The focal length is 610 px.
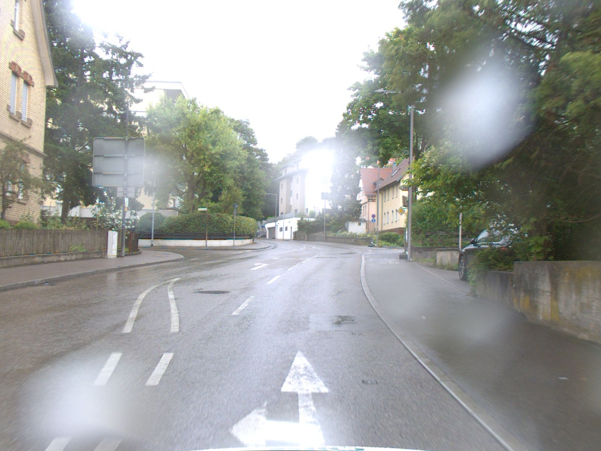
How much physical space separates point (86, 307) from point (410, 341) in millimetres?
6275

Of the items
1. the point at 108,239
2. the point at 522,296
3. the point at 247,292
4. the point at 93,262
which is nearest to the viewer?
the point at 522,296

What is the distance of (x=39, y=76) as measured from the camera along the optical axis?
1013 inches

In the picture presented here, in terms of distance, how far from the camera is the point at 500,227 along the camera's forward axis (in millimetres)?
12969

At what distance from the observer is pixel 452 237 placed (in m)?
30.4

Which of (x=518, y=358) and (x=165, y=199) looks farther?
(x=165, y=199)

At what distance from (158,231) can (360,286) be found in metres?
30.5

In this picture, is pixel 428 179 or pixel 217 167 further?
pixel 217 167

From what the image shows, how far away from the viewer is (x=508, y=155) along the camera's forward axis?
9.69 metres

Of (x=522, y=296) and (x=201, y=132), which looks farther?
(x=201, y=132)

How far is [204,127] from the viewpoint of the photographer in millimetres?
46546

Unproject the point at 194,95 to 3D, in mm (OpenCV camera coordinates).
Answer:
(-8304, -9660, 47065)

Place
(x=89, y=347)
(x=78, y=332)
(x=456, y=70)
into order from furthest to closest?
(x=456, y=70) > (x=78, y=332) > (x=89, y=347)

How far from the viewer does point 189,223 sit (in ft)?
145

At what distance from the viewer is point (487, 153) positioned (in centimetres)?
1010

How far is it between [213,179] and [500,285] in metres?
35.7

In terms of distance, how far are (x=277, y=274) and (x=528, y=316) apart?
415 inches

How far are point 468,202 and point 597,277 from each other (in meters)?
4.27

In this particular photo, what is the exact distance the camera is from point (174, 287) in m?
15.5

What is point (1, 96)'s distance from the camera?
21838 mm

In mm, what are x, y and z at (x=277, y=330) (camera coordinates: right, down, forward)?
(-354, 1488, 9046)

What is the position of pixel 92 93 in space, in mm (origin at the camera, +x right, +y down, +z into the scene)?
(-10830, -6538, 31295)

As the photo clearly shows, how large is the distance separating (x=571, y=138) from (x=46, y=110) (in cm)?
2333
